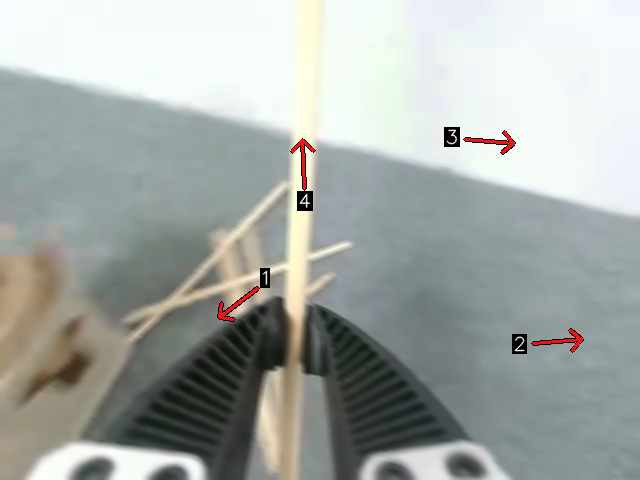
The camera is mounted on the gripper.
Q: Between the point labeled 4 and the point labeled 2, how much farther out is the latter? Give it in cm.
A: 27.9 centimeters
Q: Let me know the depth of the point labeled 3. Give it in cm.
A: 46.3 centimeters
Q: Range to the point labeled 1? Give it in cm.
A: 35.8 centimeters
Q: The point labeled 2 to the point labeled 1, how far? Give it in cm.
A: 31.2 centimeters
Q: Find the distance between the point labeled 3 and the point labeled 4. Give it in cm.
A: 40.5 centimeters
